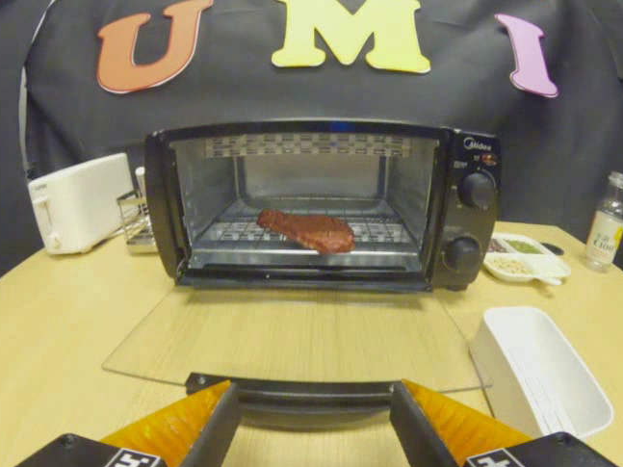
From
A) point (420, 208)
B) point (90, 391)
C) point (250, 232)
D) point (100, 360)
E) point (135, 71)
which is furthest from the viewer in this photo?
point (135, 71)

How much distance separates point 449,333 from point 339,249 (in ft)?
0.459

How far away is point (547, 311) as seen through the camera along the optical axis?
0.901 feet

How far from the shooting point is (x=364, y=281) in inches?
12.00

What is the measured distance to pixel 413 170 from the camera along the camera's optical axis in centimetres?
33.6

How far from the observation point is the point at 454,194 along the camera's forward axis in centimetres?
26.6

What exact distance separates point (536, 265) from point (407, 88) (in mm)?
504

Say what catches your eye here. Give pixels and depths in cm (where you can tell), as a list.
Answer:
- small clear bottle [606, 222]
- long white tray [540, 373]: 17.5 cm
- small shiny rack [136, 221]: 49.6 cm
- wire rack [381, 229]
- round wooden desk [12, 350]
- white toaster [80, 201]: 41.9 cm

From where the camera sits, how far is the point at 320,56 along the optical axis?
1.931ft

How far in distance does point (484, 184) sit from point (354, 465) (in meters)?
0.277

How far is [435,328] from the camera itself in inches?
10.31

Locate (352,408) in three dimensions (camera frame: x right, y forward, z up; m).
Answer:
(0.023, 0.143, -0.109)

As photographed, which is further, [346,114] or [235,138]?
[346,114]

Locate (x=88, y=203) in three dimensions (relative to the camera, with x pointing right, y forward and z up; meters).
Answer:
(-0.392, 0.439, 0.074)

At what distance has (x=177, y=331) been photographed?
258mm

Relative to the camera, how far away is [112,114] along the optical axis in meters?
0.597

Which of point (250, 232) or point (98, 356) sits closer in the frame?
point (98, 356)

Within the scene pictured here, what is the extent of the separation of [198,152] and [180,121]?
1.243 ft
